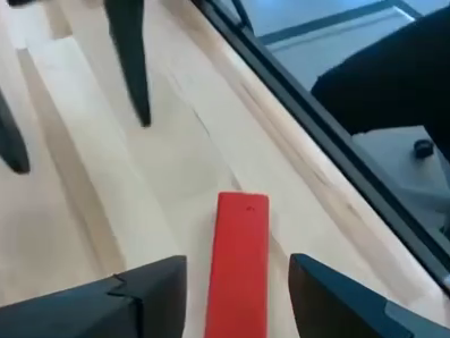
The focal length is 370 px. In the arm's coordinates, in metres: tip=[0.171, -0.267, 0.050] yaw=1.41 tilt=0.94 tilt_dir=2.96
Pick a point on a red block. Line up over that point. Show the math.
Red block: pixel (236, 324)
Going straight down, the gripper lands at: (225, 318)
Offset right in the image: about 0.004 m
Offset up in the image: about -0.002 m
Image right, in the arm's axes = (cos(yaw), sin(yaw)) = (cos(1.41), sin(1.41)) = (0.160, 0.987)
Image up, in the arm's axes = (-sin(yaw), cos(yaw)) = (-0.987, 0.160)
Move = offset right * image right + offset up * image up = 0.004 * (0.160, 0.987) + (-0.002) * (-0.987, 0.160) = (0.003, 0.004) m
Target = tip + move = (0.171, -0.267) + (0.003, 0.004) = (0.174, -0.263) m
Length of the move = sqrt(0.003^2 + 0.004^2) = 0.005 m
Already lined up (within 0.02 m)? 0.005 < 0.02, so yes
